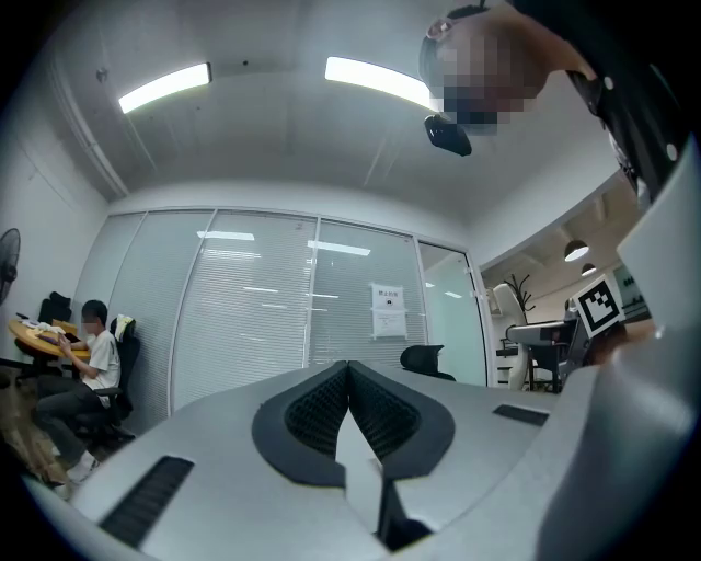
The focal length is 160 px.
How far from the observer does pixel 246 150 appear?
1697 millimetres

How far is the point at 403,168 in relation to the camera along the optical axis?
2031mm

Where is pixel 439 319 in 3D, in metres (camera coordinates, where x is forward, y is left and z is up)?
(1.549, -0.941, -0.390)

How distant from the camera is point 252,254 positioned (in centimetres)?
128.0

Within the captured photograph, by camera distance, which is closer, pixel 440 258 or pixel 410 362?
pixel 410 362

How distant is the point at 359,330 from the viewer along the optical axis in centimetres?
128.7

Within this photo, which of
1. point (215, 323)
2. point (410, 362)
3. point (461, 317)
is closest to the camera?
point (410, 362)

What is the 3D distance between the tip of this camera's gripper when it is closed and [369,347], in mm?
1250

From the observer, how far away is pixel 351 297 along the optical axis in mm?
1364

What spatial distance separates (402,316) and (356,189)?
153.7cm

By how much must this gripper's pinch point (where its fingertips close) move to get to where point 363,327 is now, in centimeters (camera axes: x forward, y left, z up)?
(119.1, -11.3, -31.5)

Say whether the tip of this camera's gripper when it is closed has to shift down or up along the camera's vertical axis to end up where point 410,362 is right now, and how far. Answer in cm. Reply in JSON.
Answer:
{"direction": "down", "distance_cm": 45.3}

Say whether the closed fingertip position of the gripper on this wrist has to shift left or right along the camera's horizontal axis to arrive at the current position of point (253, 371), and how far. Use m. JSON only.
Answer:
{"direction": "left", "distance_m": 0.673}

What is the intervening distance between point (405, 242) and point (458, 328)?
43.87 inches

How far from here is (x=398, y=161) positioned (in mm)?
1956

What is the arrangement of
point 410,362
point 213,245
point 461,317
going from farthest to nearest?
point 461,317 > point 213,245 > point 410,362

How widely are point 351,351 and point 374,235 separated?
1.14m

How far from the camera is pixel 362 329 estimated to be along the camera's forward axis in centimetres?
129.4

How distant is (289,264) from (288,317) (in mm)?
437

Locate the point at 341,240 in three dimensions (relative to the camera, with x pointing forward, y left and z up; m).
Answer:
(1.538, 0.065, 0.389)

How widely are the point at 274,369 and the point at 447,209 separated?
289.9 cm

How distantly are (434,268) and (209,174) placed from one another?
2908mm

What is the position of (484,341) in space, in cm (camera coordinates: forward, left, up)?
(159.7, -164.6, -72.3)

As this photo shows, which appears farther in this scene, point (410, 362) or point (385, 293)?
point (385, 293)

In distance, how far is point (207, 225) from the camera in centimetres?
125.4

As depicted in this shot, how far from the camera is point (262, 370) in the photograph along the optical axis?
3.303 feet
